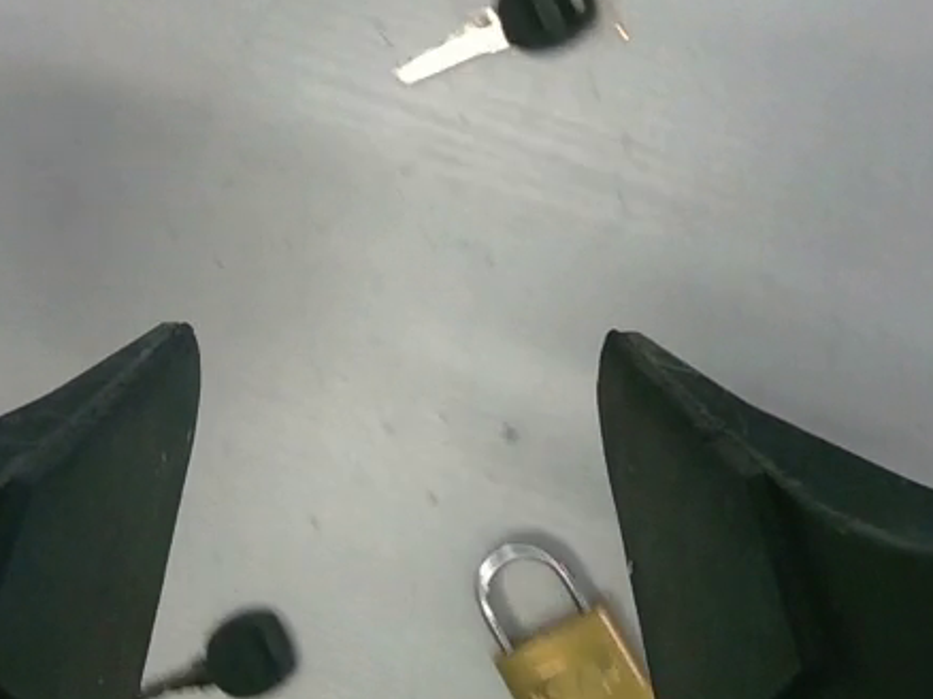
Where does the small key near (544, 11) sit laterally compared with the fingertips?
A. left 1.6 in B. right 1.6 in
B
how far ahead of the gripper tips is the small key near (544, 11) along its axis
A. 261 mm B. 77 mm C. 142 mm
C
